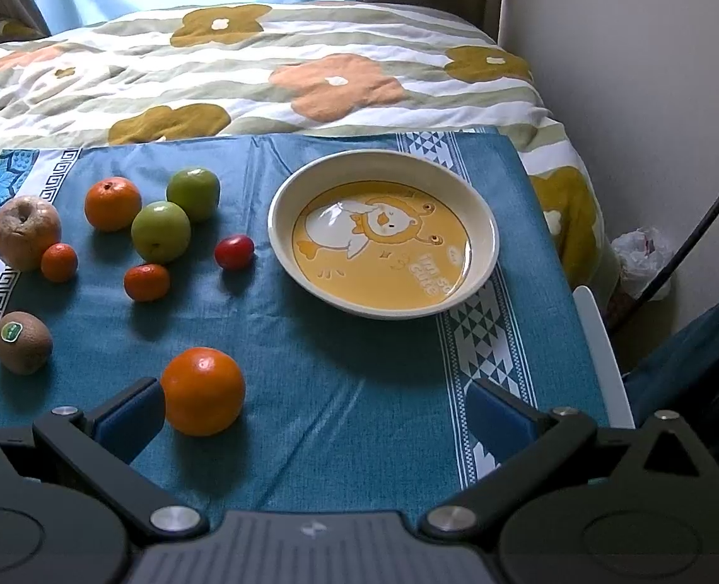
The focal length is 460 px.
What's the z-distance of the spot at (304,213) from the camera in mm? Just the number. 431
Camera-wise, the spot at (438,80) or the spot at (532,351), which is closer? spot at (532,351)
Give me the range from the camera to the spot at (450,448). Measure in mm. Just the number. 316
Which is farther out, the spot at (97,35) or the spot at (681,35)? spot at (97,35)
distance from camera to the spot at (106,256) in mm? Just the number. 392
